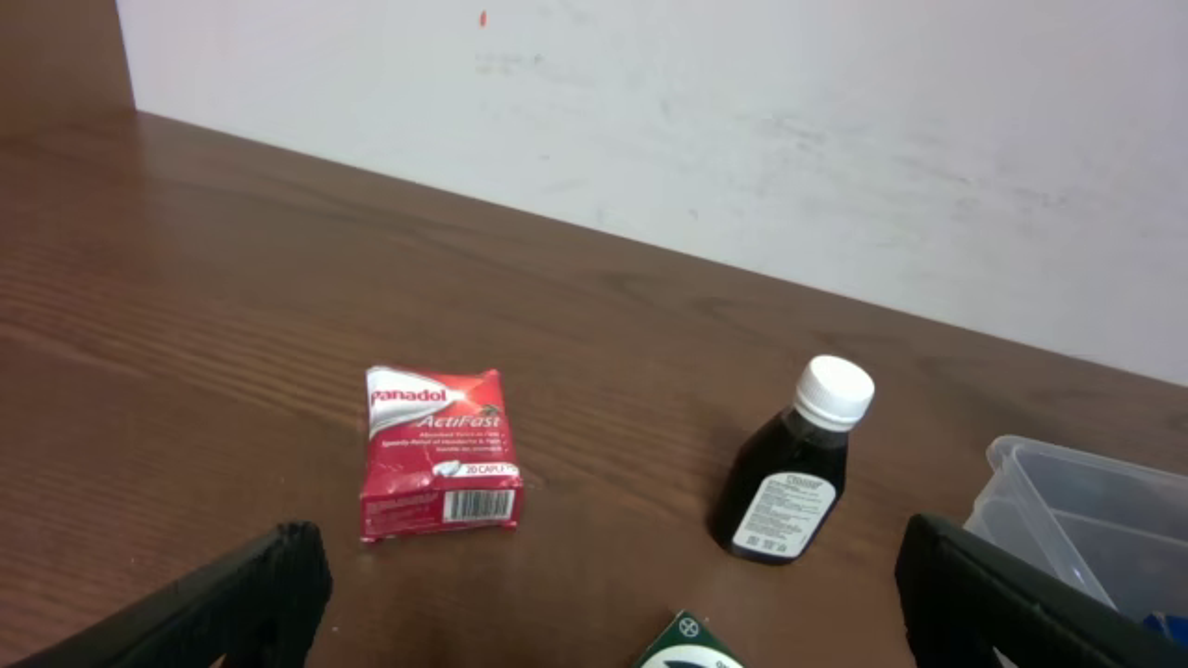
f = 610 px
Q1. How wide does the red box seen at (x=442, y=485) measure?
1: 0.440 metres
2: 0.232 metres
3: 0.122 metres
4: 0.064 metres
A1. 4

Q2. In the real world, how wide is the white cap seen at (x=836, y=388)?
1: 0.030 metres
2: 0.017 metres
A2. 1

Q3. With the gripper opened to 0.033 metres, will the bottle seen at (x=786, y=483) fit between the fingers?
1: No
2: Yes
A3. 1

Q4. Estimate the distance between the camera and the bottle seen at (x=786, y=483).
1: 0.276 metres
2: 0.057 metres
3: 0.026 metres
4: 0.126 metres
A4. 1

